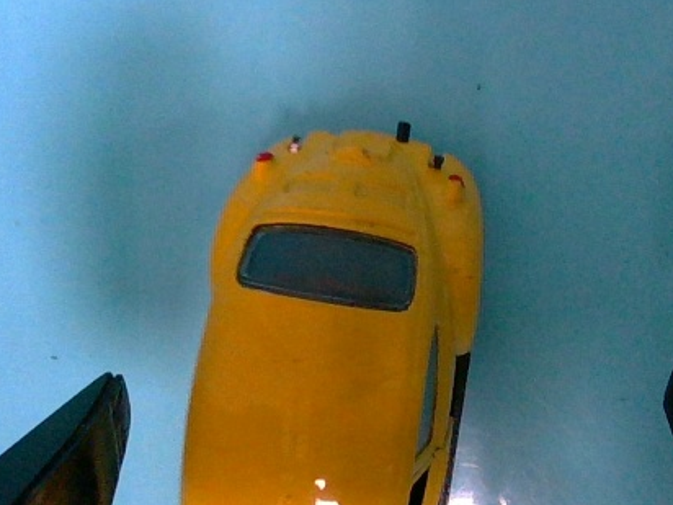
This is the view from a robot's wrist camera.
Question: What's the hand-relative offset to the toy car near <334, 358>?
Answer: Left: 8 millimetres, then up: 12 millimetres, then back: 9 millimetres.

